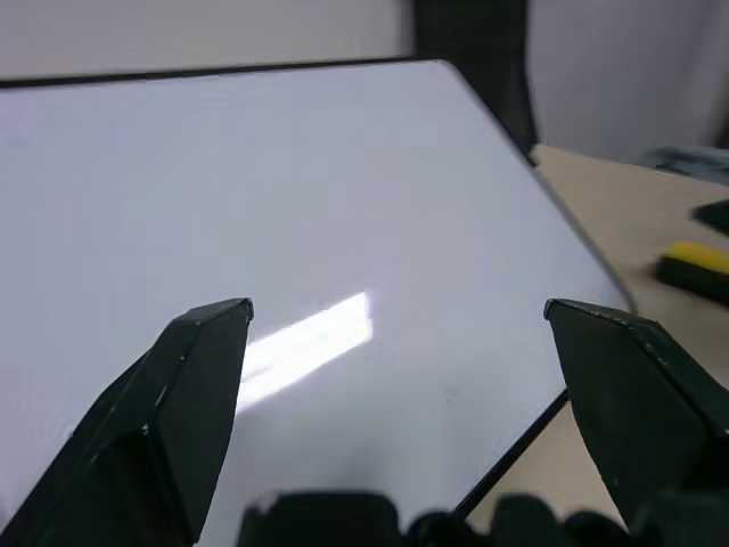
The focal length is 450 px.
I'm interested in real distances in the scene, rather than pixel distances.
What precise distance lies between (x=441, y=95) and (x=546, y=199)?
0.090 m

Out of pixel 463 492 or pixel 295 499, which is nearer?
pixel 295 499

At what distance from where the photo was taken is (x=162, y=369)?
66 mm

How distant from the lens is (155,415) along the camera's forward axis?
0.198 feet

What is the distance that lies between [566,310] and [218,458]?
76mm

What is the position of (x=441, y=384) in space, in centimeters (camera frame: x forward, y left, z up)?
(16.1, -2.8, -3.9)

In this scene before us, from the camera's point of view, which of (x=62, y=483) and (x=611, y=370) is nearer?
(x=62, y=483)

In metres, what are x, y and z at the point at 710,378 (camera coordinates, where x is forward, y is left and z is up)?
(0.065, -0.051, -0.015)

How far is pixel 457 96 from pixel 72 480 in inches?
11.03

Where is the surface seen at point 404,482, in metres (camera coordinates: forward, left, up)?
(0.135, -0.012, -0.062)

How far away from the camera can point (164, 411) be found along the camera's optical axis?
0.203ft

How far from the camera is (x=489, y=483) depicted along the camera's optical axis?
0.150 meters

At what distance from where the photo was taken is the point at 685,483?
0.063 meters

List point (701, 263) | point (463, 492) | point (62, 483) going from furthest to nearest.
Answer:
point (701, 263) → point (463, 492) → point (62, 483)

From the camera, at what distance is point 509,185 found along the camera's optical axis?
259 millimetres

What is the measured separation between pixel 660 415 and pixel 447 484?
0.089m

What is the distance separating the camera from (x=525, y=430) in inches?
6.46

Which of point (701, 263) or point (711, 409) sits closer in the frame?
point (711, 409)

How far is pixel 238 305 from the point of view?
0.097 metres

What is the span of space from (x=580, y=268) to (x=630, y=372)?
0.192m

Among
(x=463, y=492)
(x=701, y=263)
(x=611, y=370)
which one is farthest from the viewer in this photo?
(x=701, y=263)

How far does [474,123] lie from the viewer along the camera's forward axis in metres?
0.273

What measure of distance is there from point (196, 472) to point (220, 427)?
0.037ft
